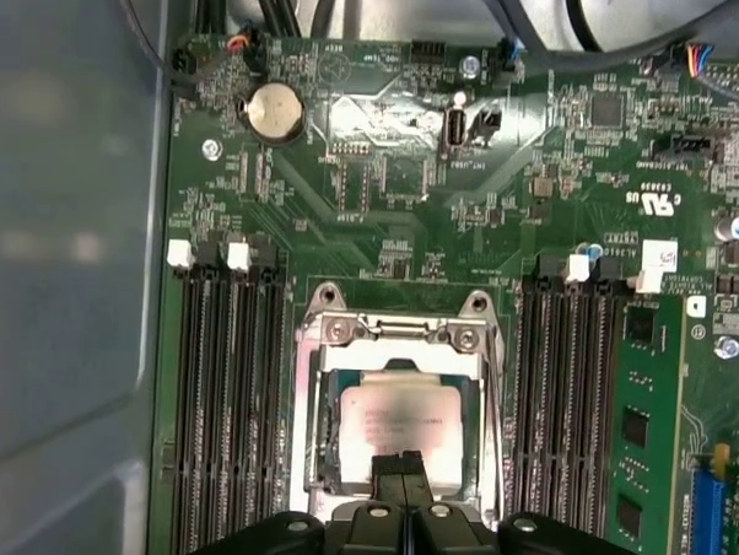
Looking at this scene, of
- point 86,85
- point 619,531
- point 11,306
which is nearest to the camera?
point 11,306

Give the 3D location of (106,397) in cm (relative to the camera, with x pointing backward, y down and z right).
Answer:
(-15.3, 3.8, -8.3)

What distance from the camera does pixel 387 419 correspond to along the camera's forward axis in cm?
17.2

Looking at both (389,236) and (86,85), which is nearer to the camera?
(86,85)

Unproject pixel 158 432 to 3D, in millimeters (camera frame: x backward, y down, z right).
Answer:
(-179, 57, -78)

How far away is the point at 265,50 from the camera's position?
0.180 meters

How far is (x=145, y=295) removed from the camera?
17.4cm

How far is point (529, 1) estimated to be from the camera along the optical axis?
0.195 metres

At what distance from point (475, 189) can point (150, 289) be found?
0.407 ft

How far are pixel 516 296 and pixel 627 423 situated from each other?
0.185 ft

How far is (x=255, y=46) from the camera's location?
0.552ft

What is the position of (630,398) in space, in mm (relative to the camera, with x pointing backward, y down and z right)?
(-164, 41, 89)

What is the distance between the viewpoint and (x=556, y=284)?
171mm

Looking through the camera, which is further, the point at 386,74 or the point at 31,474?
the point at 386,74

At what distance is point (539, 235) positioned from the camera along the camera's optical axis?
180 mm

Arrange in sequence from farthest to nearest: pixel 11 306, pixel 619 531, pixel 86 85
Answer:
1. pixel 619 531
2. pixel 86 85
3. pixel 11 306

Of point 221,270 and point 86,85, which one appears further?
point 221,270

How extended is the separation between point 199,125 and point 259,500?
0.141 metres

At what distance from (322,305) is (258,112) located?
2.90 inches

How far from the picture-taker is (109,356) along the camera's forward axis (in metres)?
0.154

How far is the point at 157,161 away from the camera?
0.177m

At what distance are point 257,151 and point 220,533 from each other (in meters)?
0.142

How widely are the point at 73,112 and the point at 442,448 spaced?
15.4 centimetres
